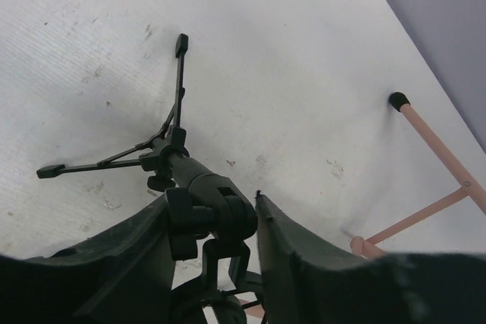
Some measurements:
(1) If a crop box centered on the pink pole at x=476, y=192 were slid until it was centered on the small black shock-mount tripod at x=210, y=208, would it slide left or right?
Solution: left
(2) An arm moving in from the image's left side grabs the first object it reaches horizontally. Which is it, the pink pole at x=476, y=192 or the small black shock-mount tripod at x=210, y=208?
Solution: the small black shock-mount tripod
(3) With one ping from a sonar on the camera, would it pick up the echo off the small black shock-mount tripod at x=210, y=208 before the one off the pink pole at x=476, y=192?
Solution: yes
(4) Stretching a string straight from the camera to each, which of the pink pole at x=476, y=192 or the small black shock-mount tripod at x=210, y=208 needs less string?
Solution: the small black shock-mount tripod
